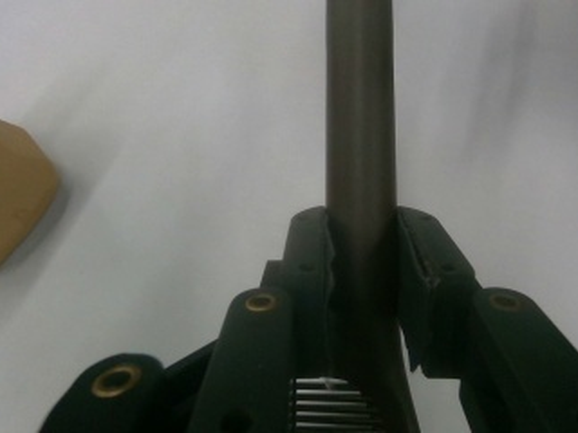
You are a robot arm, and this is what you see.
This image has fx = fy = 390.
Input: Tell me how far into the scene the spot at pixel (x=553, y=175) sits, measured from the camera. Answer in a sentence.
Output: The depth of the spot at pixel (x=553, y=175) is 21.3 centimetres.
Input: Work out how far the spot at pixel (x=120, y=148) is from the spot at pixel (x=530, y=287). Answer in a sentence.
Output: The spot at pixel (x=530, y=287) lies at a distance from the spot at pixel (x=120, y=148) of about 23.0 centimetres.
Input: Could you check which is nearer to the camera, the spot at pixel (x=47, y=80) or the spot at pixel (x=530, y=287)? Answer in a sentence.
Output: Depth-wise, of the spot at pixel (x=47, y=80) and the spot at pixel (x=530, y=287), the nearer is the spot at pixel (x=530, y=287).
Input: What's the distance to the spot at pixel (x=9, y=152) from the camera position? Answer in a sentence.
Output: The estimated depth of the spot at pixel (x=9, y=152) from the camera is 18.1 centimetres.
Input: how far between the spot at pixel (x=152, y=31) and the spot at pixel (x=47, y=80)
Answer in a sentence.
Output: The spot at pixel (x=152, y=31) and the spot at pixel (x=47, y=80) sit about 6.9 centimetres from each other.
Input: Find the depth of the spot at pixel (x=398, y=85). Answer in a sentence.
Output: The spot at pixel (x=398, y=85) has a depth from the camera of 24.1 centimetres.
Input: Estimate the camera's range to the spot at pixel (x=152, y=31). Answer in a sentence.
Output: The distance between the lens and the spot at pixel (x=152, y=31) is 26.1 centimetres.
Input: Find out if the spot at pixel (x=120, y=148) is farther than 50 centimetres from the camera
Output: Nope.
